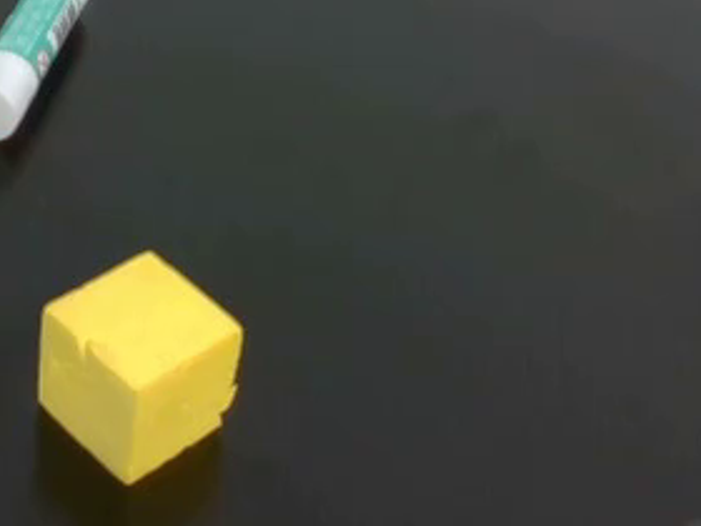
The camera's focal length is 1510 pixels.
Range to the point at (634,41)?
Depth: 60.6 centimeters.
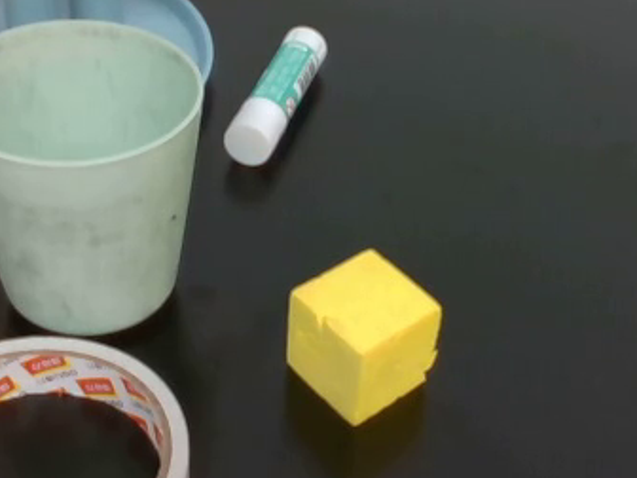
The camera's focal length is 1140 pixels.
Range to the point at (215,289)?
Depth: 44.2 centimeters.
